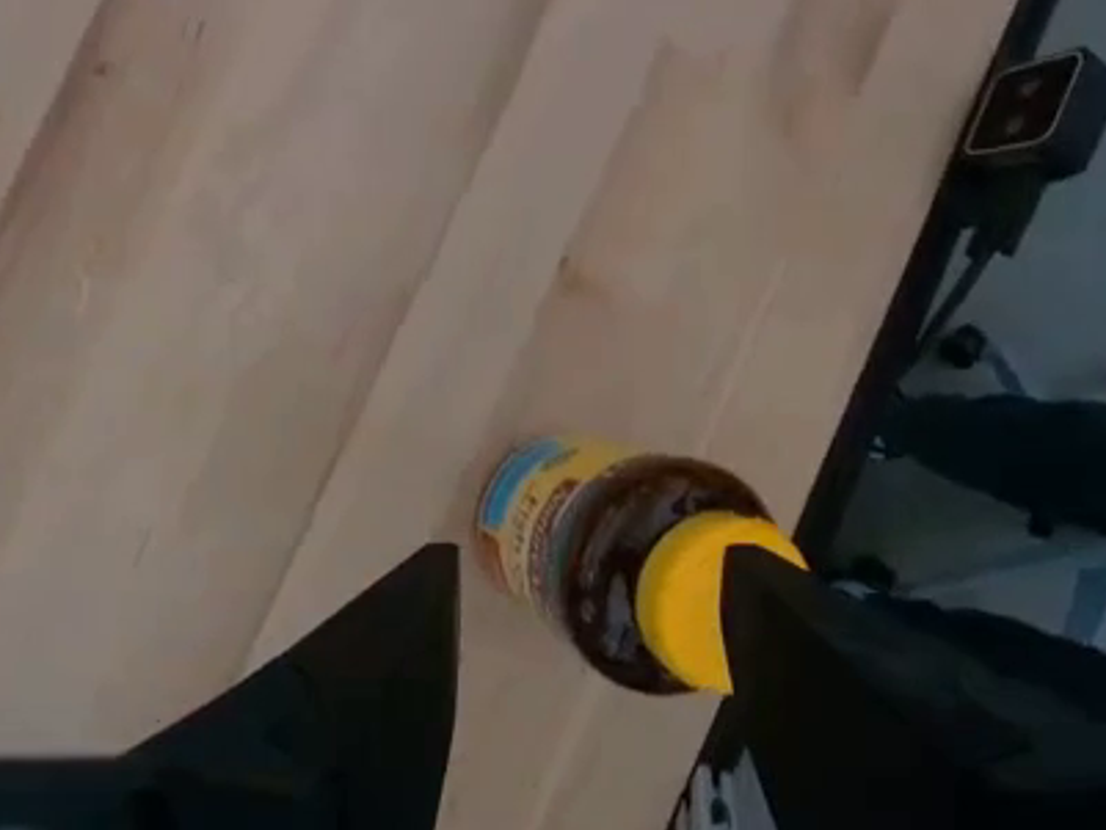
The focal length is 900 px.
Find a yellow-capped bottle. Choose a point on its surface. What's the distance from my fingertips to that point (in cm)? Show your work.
Where the fingertips would meet: at (601, 590), depth ≈ 11.0 cm
Yellow-capped bottle: at (613, 522), depth ≈ 26.0 cm
Ahead = object depth - fingertip depth = 26.0 - 11.0 = 15.0 cm
Right of the fingertips ≈ 1.7 cm
Down from the fingertips ≈ 0.7 cm
Total distance = √(ahead² + right² + down²) = √(15.0² + 1.7² + 0.7²) = 15.1 cm
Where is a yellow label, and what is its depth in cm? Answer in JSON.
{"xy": [553, 467], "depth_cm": 30.9}
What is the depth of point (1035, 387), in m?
1.504
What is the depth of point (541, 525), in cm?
28.5
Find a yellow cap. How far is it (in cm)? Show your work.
Pixel: (682, 572)
Edge pixels: (664, 664), (753, 518)
Span in the image = √((753 - 664)² + (664 - 518)²) = 171 px
Real span ≈ 4.5 cm
Distance from the camera = focal length × real span / span in the image = 900 × 4.5 / 171 = 23.7 cm
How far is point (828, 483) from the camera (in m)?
0.406
